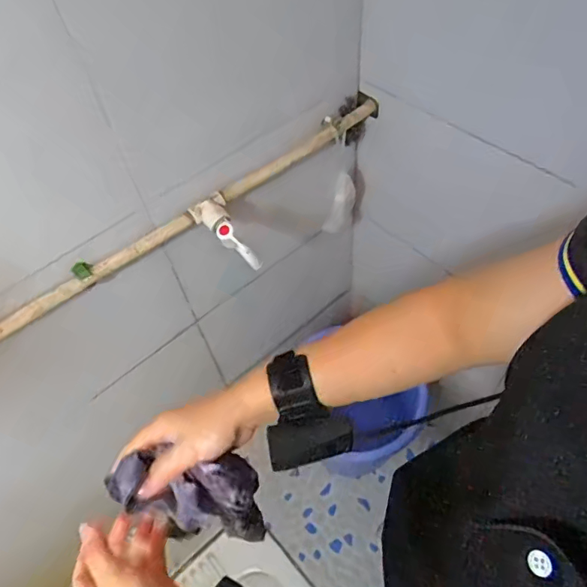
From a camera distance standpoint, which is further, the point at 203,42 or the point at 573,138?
the point at 203,42

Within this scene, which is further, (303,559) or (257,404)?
(303,559)

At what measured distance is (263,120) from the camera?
0.748m

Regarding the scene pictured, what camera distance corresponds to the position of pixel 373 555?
119.9cm

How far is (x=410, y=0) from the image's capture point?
34.8cm

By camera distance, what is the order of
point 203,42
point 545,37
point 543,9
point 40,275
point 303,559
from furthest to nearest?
1. point 303,559
2. point 40,275
3. point 203,42
4. point 545,37
5. point 543,9

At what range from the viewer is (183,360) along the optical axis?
3.498ft

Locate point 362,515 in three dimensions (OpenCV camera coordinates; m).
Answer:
(0.180, 0.580, 1.237)

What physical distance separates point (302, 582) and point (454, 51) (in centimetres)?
119.8

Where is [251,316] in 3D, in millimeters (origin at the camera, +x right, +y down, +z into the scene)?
(-98, 53, 1093)

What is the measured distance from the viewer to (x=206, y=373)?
1096 millimetres

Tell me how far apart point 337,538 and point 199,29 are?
1168 millimetres

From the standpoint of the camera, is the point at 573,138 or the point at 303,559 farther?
the point at 303,559

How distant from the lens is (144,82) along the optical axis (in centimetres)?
71.5

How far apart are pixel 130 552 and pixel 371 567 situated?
37.55 inches

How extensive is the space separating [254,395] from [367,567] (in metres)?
1.005

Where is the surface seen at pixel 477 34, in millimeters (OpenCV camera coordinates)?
(142, -200, 366)

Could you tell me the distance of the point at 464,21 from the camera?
1.143 ft

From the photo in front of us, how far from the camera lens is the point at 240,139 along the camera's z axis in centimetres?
79.2

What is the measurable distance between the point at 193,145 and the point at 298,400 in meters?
0.562

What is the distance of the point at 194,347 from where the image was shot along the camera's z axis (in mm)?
1069

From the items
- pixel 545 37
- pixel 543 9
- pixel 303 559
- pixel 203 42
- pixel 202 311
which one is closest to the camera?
pixel 543 9

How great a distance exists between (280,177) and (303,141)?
80mm
